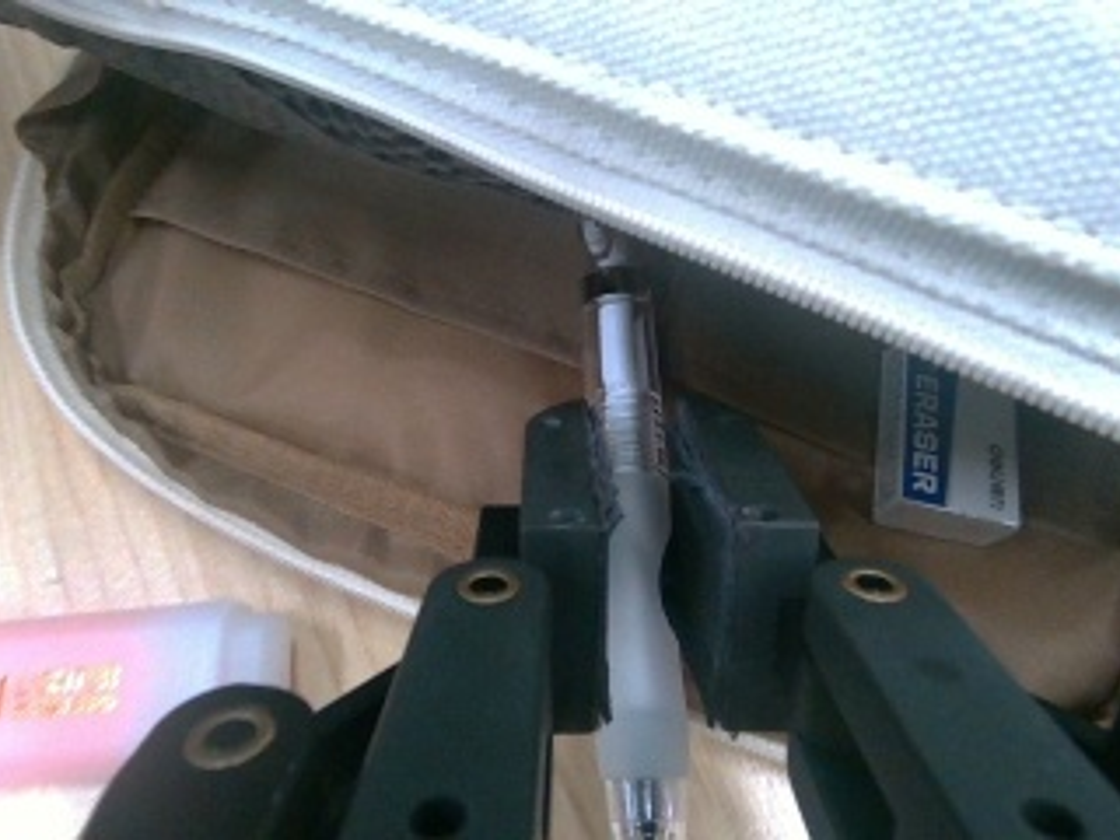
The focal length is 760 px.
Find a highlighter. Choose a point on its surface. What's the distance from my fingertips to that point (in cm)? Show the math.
Where the fingertips would meet: at (626, 463), depth ≈ 11.2 cm
Highlighter: at (12, 705), depth ≈ 11.3 cm
Forward = object depth − fingertip depth = 11.3 − 11.2 = 0.1 cm
Right of the fingertips ≈ -9.2 cm
Down from the fingertips ≈ 3.6 cm
Total distance = √(forward² + right² + down²) = √(0.1² + (-9.2)² + 3.6²) = 9.9 cm
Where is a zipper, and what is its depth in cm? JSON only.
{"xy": [253, 40], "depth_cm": 9.0}
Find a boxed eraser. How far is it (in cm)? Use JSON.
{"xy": [946, 432], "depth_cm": 11.6}
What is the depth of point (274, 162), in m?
0.159
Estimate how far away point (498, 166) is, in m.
0.081
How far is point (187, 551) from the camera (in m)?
0.136
